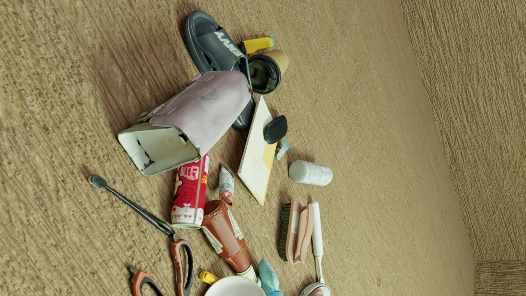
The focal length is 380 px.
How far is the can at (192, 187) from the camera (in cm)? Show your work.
Edge pixels: (205, 154), (196, 228)
True size across the view: about 13.1 cm
Apparent size = sqrt((205 - 196)^2 + (228 - 154)^2) = 75 px
Distance from the camera = focal length * true size / apparent size = 380 * 13.1 / 75 = 66.4 cm
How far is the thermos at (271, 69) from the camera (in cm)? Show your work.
Edge pixels: (268, 52), (268, 93)
True size across the view: about 10.0 cm
Apparent size = 93 - 52 = 41 px
Distance from the camera = focal length * true size / apparent size = 380 * 10.0 / 41 = 92.7 cm
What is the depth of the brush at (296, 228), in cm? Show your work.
Edge pixels: (297, 202), (292, 264)
True size across the view: about 14.8 cm
Apparent size = sqrt((297 - 292)^2 + (264 - 202)^2) = 62 px
Distance from the camera = focal length * true size / apparent size = 380 * 14.8 / 62 = 90.7 cm
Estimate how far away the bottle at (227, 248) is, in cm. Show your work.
Edge pixels: (216, 199), (260, 286)
True size across the view: about 18.3 cm
Apparent size = sqrt((260 - 216)^2 + (286 - 199)^2) = 97 px
Distance from the camera = focal length * true size / apparent size = 380 * 18.3 / 97 = 71.7 cm
